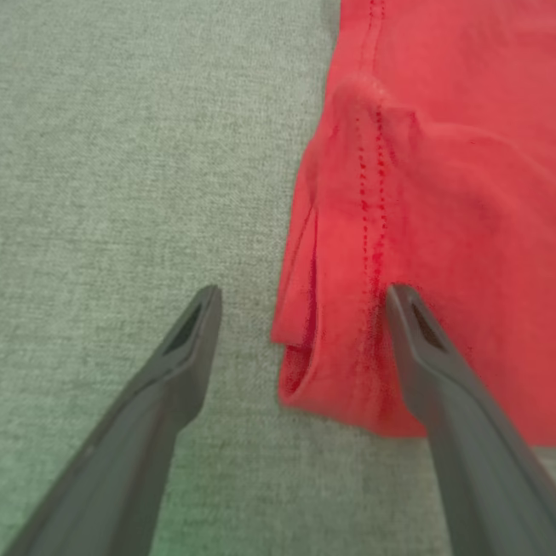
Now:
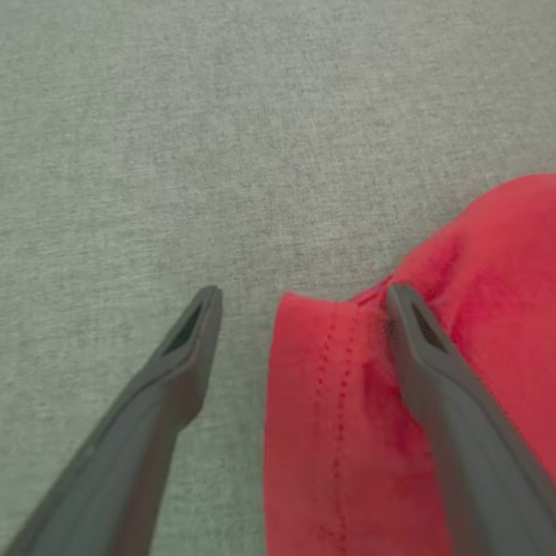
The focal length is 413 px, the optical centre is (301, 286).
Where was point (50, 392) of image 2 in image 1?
[163, 152]
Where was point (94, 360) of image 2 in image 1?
[204, 140]
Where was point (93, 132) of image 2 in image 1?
[224, 17]
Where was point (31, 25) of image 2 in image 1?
out of view
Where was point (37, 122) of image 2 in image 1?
[179, 3]
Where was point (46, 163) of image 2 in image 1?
[183, 25]
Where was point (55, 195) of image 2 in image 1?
[188, 43]
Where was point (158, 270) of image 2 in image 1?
[265, 100]
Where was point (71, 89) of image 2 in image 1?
out of view
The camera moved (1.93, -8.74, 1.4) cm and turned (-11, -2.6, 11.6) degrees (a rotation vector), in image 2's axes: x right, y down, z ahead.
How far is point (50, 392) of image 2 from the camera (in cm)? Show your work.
Same point in image 1: (163, 152)
Lens distortion: small
With the camera's turn undone = (163, 152) rotated by (11, 2.6, -11.6) degrees = (140, 93)
Disparity in y = 93 - 392 = -299 px
Pixels from centre = 93 - 286 = -193 px
Depth = (focal length · move down - pixels from centre · move ahead) / disparity = (413 · (-8.74) - (-193) · 1.4) / (-299) = (-3609.62 - (-270.2)) / (-299) = -3339.42 / (-299) = 11.2 cm
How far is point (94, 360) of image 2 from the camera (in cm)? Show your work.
Same point in image 1: (204, 140)
Lens distortion: small
With the camera's turn undone = (204, 140) rotated by (11, 2.6, -11.6) degrees = (178, 69)
Disparity in y = 69 - 360 = -291 px
Pixels from centre = 69 - 286 = -217 px
Depth = (focal length · move down - pixels from centre · move ahead) / disparity = (413 · (-8.74) - (-217) · 1.4) / (-291) = (-3609.62 - (-303.8)) / (-291) = -3305.82 / (-291) = 11.4 cm
